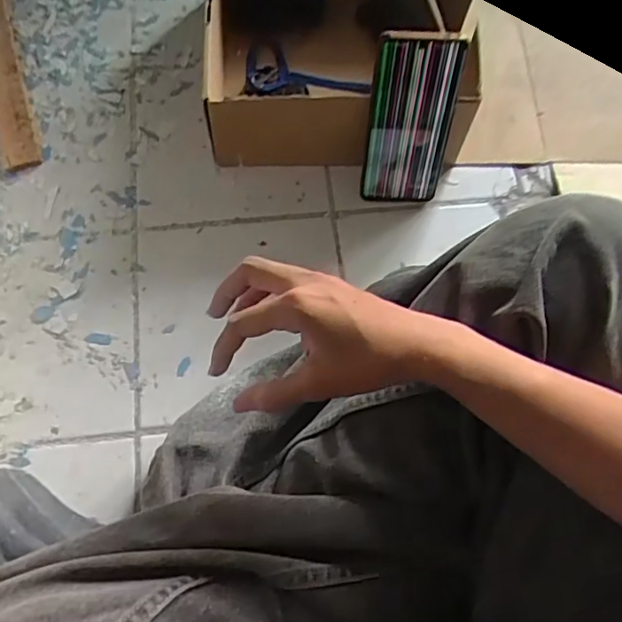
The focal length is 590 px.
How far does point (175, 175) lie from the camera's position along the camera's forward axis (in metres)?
0.609

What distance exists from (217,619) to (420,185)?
1.426ft

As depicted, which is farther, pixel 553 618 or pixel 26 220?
pixel 26 220

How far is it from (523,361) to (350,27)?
554mm

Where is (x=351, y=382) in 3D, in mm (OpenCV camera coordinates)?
(23, 40, 331)

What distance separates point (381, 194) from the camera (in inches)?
23.75

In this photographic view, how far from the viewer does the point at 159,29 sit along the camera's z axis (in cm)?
68.1

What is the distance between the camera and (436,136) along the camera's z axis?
22.10 inches

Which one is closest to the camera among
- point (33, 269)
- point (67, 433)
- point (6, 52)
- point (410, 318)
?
point (410, 318)

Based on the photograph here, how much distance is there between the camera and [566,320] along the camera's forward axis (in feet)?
1.145

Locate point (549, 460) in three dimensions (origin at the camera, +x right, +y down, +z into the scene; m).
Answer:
(0.135, 0.084, 0.333)

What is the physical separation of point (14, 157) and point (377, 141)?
14.70 inches

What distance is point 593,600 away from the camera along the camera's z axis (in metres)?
0.349

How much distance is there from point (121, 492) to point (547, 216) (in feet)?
1.327

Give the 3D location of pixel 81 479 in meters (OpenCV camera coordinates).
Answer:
(-0.198, 0.146, 0.510)

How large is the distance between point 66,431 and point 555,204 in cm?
44.0

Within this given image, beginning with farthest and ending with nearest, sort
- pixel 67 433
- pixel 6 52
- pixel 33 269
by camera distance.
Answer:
pixel 6 52 → pixel 33 269 → pixel 67 433

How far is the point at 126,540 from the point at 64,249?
1.086 ft

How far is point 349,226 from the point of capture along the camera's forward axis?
60.1 centimetres

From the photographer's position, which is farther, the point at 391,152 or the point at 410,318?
the point at 391,152

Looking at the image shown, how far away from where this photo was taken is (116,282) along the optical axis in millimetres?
575

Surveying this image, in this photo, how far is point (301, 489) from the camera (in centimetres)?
39.6

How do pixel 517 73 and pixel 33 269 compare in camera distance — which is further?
pixel 517 73
